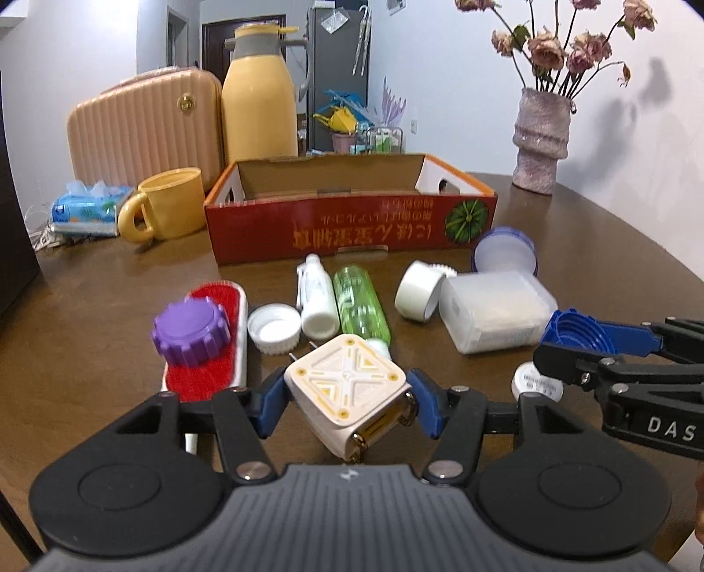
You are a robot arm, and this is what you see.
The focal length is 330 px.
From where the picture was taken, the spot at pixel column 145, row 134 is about 44 cm away.
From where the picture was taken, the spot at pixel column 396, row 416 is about 13 cm away.
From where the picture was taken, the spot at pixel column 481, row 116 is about 115 cm away.
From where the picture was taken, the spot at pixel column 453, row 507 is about 5 cm away.
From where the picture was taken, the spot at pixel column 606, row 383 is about 11 cm away.
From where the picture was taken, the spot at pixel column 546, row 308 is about 23 cm away.
